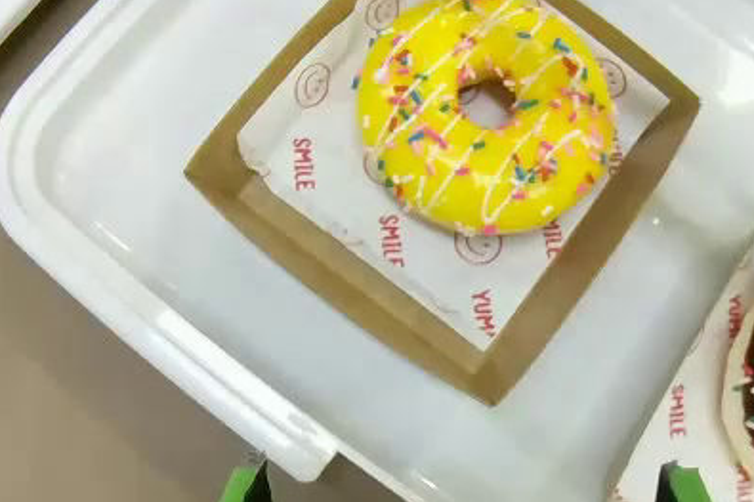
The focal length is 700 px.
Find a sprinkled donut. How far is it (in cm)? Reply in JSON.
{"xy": [476, 180], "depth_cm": 22.4}
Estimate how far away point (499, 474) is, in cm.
24.0
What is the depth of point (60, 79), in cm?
22.9
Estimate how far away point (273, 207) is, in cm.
24.5
